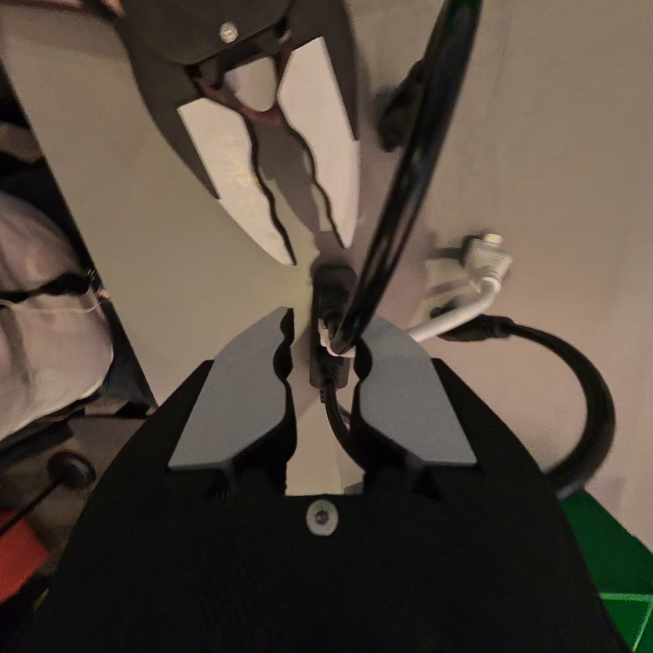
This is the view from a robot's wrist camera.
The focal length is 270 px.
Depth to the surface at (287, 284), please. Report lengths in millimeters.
266 mm, roughly.

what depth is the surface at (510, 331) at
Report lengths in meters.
Approximately 0.188 m.

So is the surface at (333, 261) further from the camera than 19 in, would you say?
no

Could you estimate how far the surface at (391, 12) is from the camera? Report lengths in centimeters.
The depth is 19.0 cm.

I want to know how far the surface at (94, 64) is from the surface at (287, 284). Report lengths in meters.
They're about 0.226 m apart.

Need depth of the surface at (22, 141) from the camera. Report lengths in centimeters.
It's roughly 81.7 cm from the lens.

